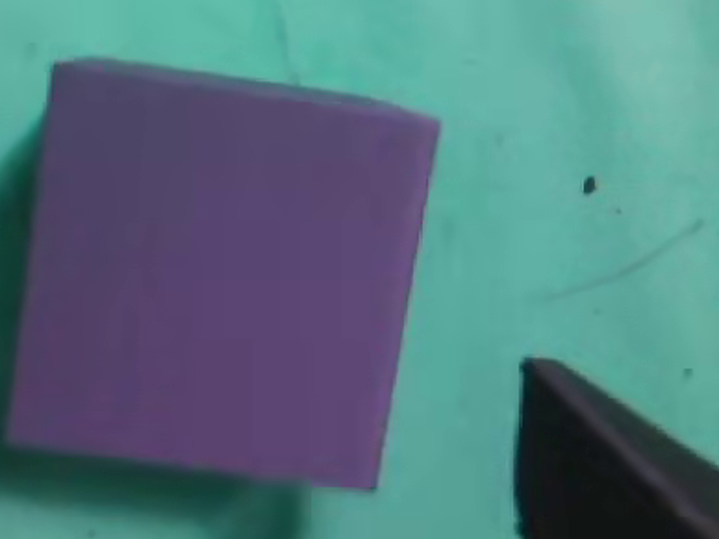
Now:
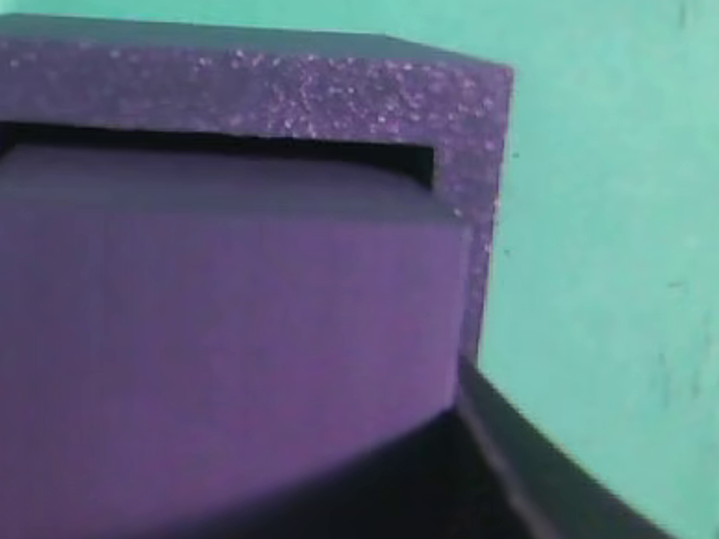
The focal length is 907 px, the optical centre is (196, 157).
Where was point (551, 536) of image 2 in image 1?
on the gripper
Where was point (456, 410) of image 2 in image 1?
on the gripper
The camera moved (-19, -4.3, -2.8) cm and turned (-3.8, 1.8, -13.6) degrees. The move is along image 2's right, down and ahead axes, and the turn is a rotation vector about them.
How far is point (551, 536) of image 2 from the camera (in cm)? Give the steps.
Same point in image 1: it moves with the camera, so can't triangulate
Depth by eye ≈ 7.5 cm
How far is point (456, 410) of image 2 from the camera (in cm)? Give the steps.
Same point in image 1: it moves with the camera, so can't triangulate
Depth by eye ≈ 9.8 cm
